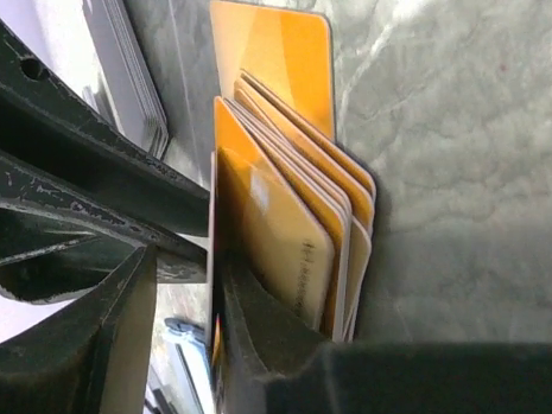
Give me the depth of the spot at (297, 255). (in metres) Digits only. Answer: 0.106
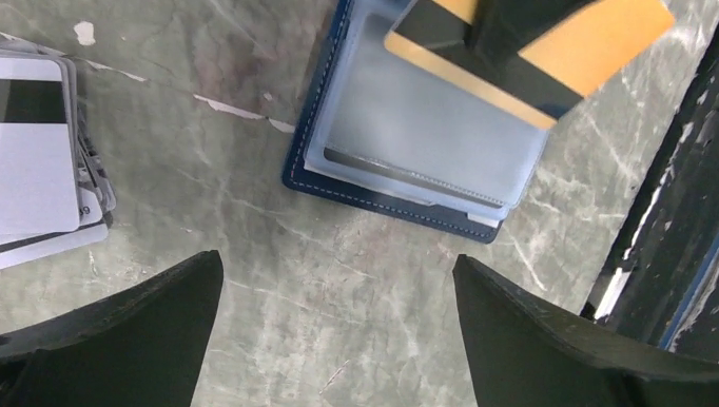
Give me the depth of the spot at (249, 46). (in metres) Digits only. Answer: 0.161
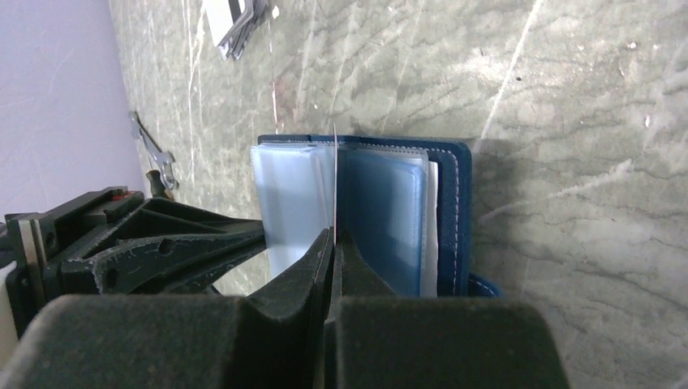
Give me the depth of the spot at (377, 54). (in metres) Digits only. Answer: 0.142
